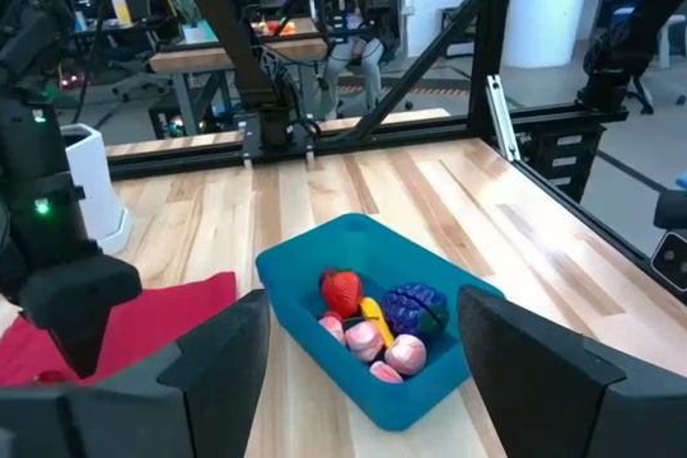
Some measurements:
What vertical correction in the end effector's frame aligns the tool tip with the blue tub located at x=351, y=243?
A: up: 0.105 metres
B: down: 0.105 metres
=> B
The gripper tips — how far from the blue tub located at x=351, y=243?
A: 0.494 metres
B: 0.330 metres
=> B
